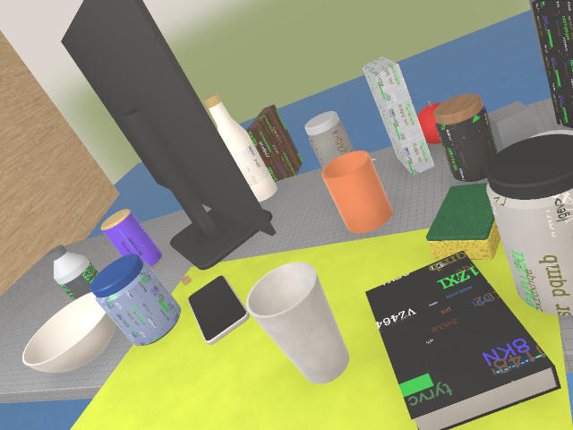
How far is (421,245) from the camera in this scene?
585 millimetres

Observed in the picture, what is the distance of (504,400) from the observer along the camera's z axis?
1.196 ft

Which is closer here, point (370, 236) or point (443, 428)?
point (443, 428)

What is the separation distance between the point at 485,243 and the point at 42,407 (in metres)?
2.629

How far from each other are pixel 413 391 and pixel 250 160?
612 mm

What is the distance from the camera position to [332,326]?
1.487 ft

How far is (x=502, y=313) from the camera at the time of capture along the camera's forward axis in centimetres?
40.7

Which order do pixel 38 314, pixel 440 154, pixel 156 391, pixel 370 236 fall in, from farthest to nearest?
pixel 38 314
pixel 440 154
pixel 370 236
pixel 156 391

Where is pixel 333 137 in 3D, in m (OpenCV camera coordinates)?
(0.074, -0.122, 0.714)

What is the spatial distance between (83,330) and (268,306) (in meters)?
0.477

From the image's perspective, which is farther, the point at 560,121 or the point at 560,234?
the point at 560,121

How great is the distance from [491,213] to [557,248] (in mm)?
155

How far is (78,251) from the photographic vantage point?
1245 mm

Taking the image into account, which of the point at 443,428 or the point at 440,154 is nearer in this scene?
the point at 443,428

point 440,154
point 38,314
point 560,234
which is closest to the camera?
point 560,234

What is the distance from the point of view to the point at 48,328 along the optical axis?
2.560 feet

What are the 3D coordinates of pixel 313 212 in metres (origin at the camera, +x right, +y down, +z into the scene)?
(0.048, -0.004, 0.801)

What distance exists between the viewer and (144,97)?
0.706 metres

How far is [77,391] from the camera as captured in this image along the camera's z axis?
0.688 meters

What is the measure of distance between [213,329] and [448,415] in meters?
0.349

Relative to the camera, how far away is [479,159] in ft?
2.061

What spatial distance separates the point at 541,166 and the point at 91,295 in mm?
723

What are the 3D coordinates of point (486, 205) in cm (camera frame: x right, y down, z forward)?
(23.5, -1.1, 53.4)
